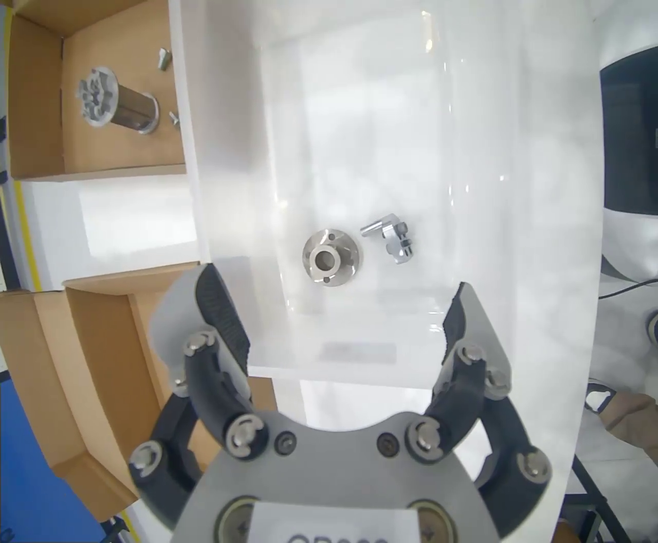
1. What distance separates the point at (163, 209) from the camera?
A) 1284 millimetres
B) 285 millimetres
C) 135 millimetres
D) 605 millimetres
B)
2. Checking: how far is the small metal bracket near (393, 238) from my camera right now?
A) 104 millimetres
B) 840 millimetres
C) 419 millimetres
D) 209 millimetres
D)
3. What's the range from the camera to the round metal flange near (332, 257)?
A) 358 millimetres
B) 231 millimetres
B)
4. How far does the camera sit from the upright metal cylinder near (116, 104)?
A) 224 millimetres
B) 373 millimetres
A)
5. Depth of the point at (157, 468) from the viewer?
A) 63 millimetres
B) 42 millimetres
A)
